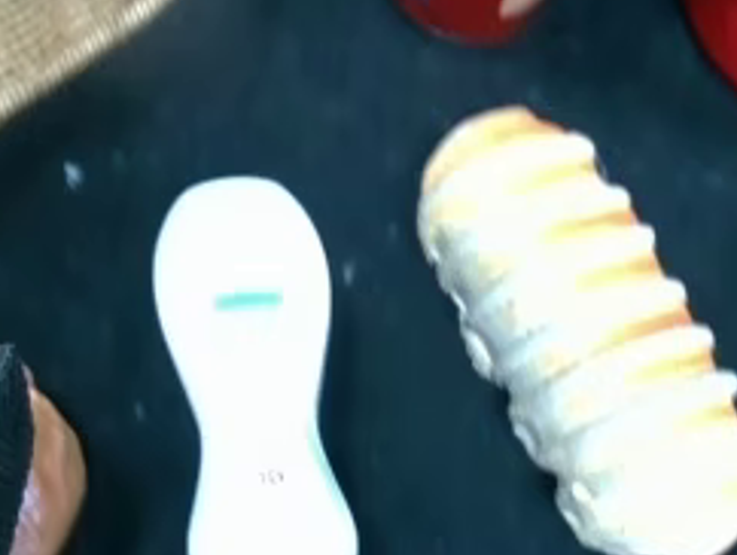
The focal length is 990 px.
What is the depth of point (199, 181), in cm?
31.4
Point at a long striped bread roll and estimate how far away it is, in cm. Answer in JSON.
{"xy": [586, 340], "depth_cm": 27.1}
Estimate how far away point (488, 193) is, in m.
0.29
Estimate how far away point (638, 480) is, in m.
0.26
